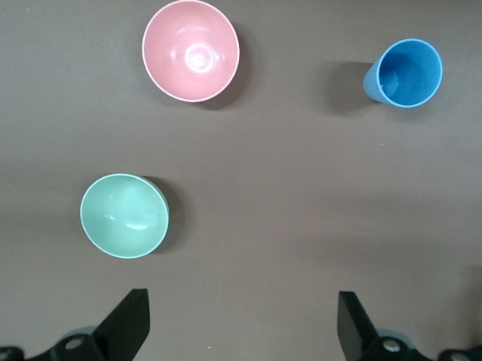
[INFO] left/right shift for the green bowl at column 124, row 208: left: 22.5 cm
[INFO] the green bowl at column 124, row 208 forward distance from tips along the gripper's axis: 37.3 cm
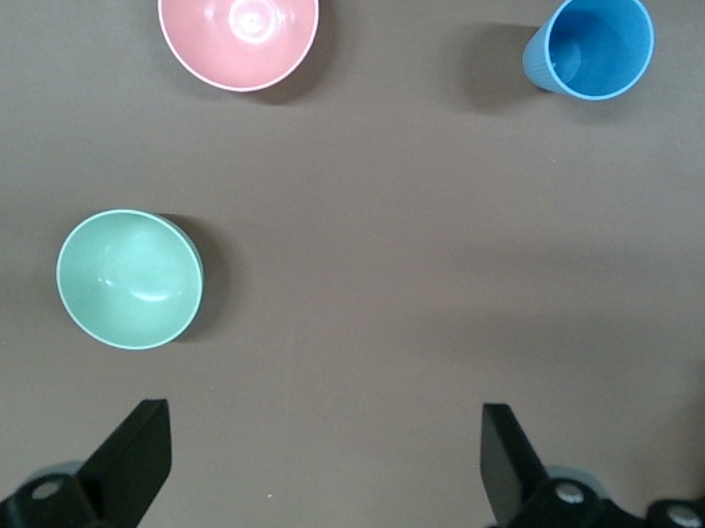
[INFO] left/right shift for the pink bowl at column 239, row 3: left: 10.1 cm
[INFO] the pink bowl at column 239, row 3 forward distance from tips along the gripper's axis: 34.5 cm
